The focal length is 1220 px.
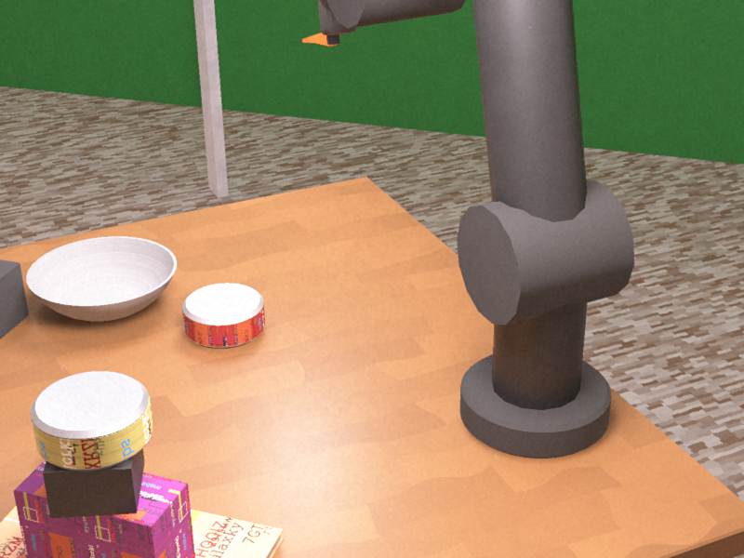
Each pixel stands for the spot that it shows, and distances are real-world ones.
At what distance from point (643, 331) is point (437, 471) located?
83.87 inches

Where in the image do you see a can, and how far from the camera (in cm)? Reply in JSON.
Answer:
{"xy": [223, 315], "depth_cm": 125.2}

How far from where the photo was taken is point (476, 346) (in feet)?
4.133

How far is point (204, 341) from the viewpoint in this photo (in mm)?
1257

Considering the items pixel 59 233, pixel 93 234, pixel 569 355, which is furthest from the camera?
pixel 59 233

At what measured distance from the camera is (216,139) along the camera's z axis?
12.336 ft

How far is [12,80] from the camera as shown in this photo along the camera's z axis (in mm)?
4785

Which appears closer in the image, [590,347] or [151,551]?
[151,551]

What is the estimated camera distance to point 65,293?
1.353m

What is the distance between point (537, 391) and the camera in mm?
1087

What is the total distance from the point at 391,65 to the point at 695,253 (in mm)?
1340

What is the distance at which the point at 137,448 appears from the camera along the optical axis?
0.883m

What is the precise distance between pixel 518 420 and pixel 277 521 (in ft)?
0.757

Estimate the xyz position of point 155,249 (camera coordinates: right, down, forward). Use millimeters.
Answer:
(-244, -33, 1379)

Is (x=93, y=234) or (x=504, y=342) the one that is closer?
(x=504, y=342)

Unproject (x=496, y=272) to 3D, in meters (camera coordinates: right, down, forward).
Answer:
(0.105, -0.006, 1.032)

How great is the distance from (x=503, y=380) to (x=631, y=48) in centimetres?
309.0

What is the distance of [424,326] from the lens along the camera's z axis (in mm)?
1296
